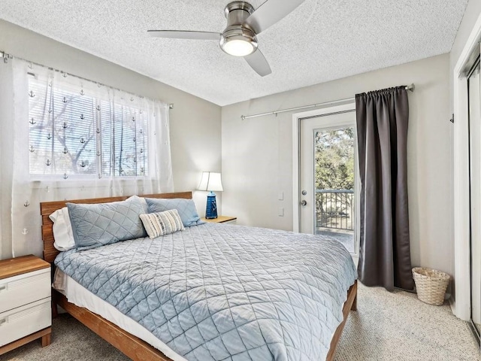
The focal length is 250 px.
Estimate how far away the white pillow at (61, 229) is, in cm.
211.3
